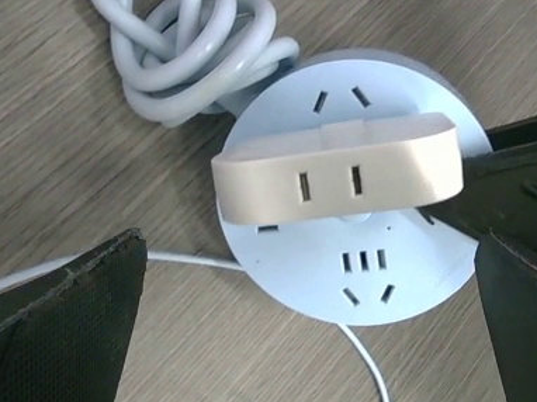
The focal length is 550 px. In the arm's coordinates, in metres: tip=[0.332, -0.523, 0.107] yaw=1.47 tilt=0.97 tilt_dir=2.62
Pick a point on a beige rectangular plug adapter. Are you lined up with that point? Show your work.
Beige rectangular plug adapter: at (356, 167)
Where the gripper would land if it went straight down: (209, 212)
Error right in the image ≈ -0.001 m
Error up in the image ≈ 0.019 m
Image right, in the arm's axes = (cos(yaw), sin(yaw)) = (cos(1.47), sin(1.47)) = (0.101, 0.995)
Image up, in the arm's axes = (-sin(yaw), cos(yaw)) = (-0.995, 0.101)
Move = error right · image right + error up · image up = -0.001 · (0.101, 0.995) + 0.019 · (-0.995, 0.101) = (-0.019, 0.001) m
Target = tip + move = (0.332, -0.523) + (-0.019, 0.001) = (0.313, -0.522) m
Length of the move = √((-0.019)² + 0.001²) = 0.019 m
Lined up (within 0.02 m)? 0.019 < 0.02, so yes
